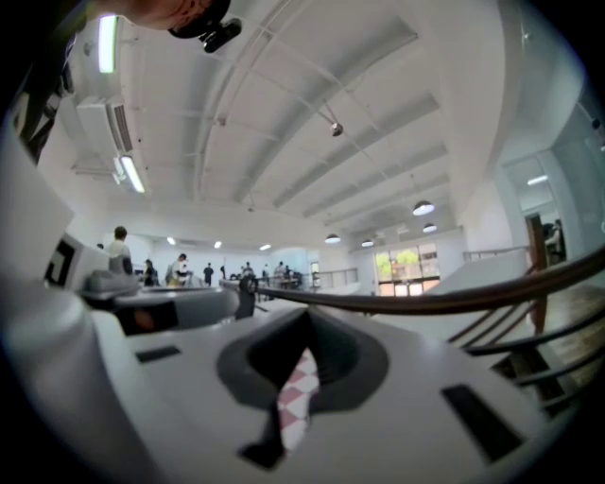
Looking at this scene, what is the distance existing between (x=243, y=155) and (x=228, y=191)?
61.80 inches

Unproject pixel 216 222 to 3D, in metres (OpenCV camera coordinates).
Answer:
(-2.813, -0.503, 3.971)

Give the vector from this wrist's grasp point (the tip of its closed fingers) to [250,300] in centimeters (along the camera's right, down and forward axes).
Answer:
(-41.7, 41.9, 89.1)

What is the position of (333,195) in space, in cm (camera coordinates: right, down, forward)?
(95.2, -154.0, 483.8)

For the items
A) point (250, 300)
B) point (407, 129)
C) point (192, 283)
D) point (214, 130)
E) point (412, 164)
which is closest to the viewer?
point (250, 300)

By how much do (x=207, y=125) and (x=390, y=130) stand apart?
3.370 metres

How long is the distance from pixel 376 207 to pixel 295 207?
3085 millimetres

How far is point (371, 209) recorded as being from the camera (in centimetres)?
501.9

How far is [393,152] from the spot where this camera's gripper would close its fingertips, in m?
4.083

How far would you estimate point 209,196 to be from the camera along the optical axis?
3921mm

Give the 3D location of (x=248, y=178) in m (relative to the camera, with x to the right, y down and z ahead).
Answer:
(-1.599, -1.668, 3.567)

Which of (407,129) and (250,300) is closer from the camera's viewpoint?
(250,300)

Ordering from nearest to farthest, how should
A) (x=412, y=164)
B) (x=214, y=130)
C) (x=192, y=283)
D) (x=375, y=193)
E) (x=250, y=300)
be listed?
(x=250, y=300), (x=192, y=283), (x=214, y=130), (x=412, y=164), (x=375, y=193)

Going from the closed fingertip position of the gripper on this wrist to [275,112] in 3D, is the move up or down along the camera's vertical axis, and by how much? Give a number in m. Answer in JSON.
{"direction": "up", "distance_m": 2.233}

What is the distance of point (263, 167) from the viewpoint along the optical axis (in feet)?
10.104

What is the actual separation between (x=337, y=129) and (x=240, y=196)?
142.15 inches

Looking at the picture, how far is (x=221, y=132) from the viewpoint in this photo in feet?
6.751

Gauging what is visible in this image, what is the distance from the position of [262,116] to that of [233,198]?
9.842 feet

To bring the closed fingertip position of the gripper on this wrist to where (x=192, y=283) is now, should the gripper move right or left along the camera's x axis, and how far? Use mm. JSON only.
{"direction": "left", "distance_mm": 1380}

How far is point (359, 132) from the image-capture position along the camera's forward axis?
2.494 metres

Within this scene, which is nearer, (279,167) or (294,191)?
(279,167)

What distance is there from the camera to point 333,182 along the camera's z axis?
4.136 m

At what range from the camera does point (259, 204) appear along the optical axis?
15.483 ft

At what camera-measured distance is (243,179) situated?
3.571 metres

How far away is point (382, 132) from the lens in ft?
7.610

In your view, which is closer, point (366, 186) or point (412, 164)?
point (412, 164)

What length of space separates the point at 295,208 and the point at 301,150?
8.873ft
